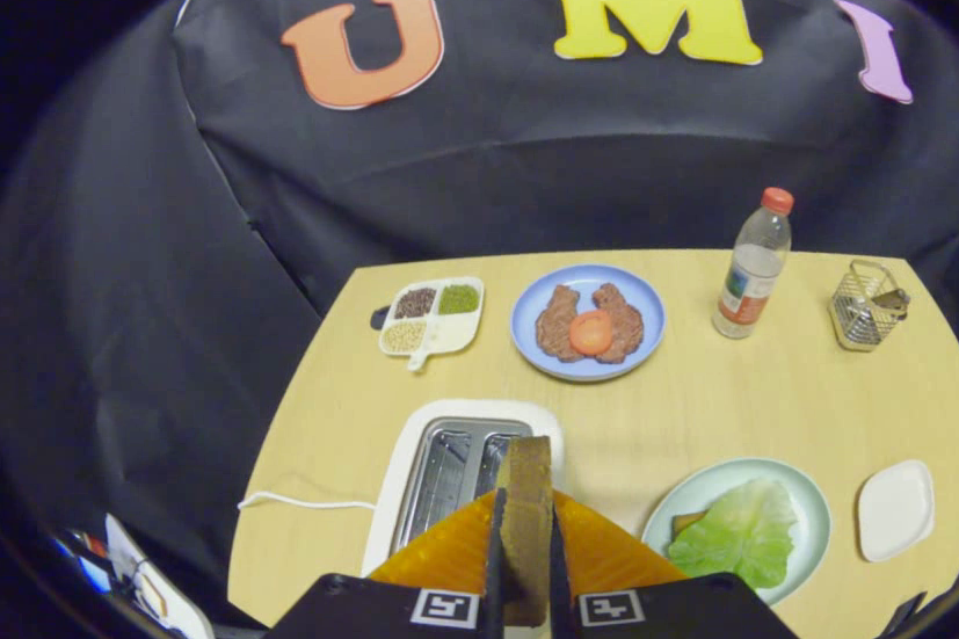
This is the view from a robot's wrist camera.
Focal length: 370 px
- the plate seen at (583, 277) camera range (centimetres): 55
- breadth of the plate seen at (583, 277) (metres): 0.20
